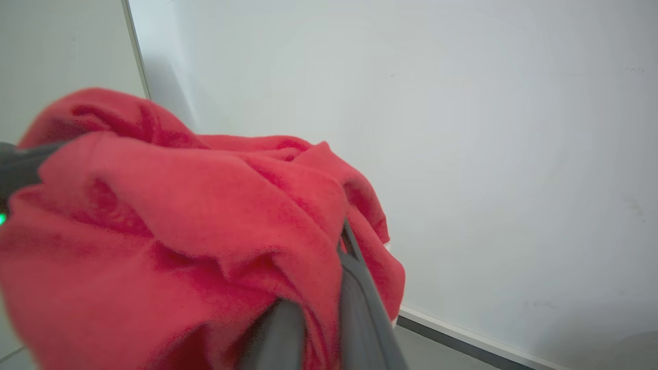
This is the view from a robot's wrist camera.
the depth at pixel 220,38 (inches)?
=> ~26.1 inches
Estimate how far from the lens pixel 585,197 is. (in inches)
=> ~14.2 inches
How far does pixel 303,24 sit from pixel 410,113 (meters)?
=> ~0.296 meters
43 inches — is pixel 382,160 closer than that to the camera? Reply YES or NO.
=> YES
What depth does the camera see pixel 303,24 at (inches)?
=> ~20.3 inches
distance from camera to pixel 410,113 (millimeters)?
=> ~462 millimeters
